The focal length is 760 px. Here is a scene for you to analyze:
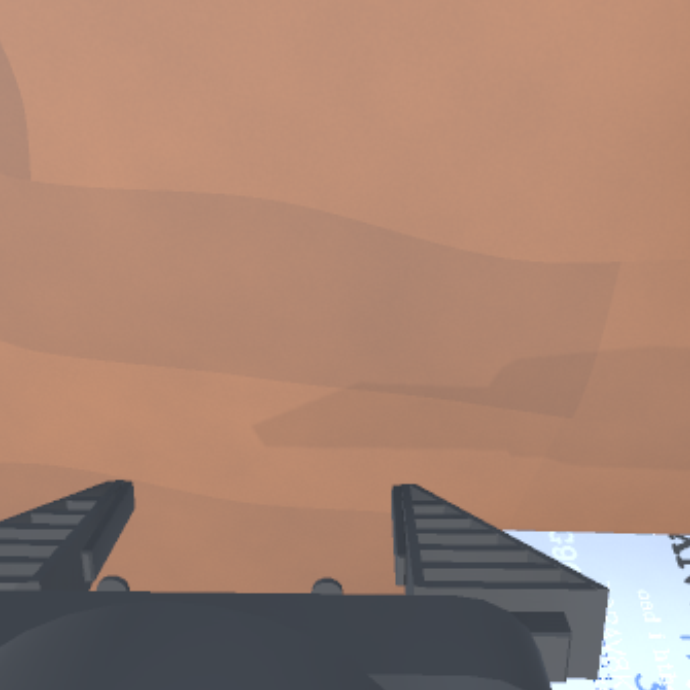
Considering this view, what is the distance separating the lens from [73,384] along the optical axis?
7.33 inches

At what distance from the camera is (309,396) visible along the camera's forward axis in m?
0.183

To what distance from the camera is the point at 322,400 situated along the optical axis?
0.184 m

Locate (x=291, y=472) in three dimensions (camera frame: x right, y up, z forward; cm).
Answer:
(-1.4, -3.3, 20.0)

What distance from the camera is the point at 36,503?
21.5cm

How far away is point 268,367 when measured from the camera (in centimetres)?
17.8

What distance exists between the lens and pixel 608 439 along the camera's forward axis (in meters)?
0.185

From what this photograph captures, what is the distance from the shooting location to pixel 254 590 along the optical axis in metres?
0.233

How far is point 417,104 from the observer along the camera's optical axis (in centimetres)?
13.7

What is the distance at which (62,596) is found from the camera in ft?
0.375

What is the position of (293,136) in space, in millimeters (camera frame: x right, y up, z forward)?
(-10, 40, 143)
